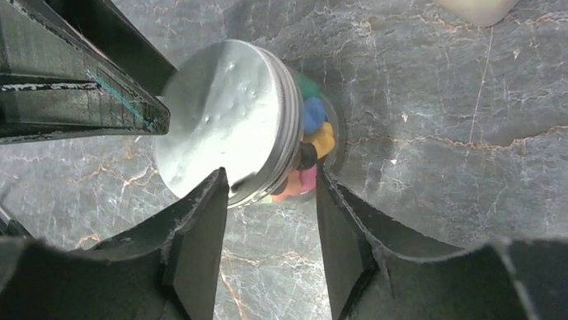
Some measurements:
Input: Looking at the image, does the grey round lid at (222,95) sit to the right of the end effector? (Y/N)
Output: N.
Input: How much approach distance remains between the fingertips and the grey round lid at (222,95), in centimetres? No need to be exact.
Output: Approx. 4 cm.
